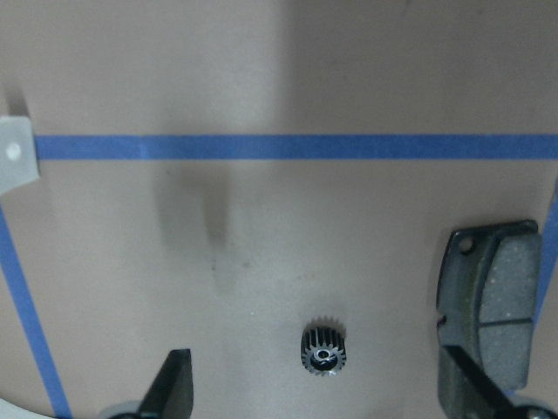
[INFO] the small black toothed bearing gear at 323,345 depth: 19.1 centimeters
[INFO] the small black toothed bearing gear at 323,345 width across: 2.1 centimeters
